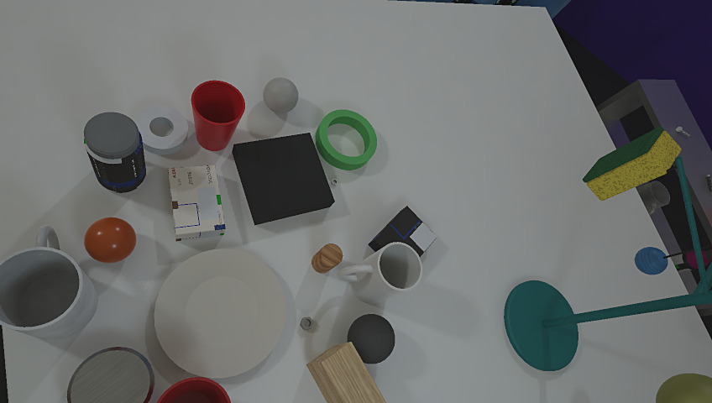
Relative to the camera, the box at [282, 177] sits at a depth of 26.0 inches.
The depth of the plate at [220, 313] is 23.0 inches.
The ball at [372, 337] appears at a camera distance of 22.9 inches.
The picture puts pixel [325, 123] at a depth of 28.6 inches.
